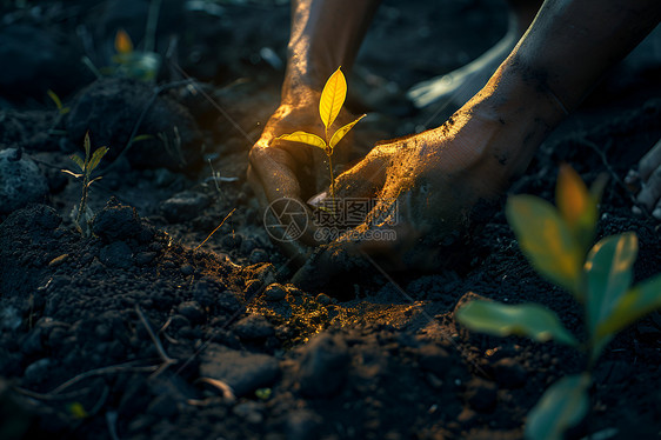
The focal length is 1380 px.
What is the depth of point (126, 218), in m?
1.018
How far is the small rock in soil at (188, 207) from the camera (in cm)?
113.0
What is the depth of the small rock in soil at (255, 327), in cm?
97.4
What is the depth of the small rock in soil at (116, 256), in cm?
101.3
